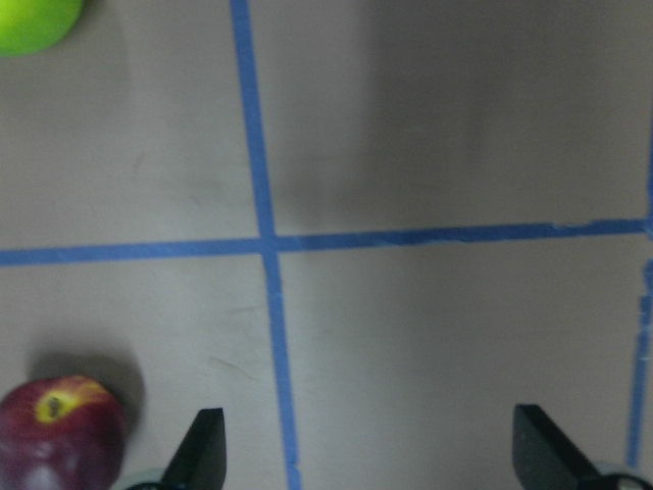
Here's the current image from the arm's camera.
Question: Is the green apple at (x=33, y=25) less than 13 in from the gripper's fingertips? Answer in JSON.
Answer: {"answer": true}

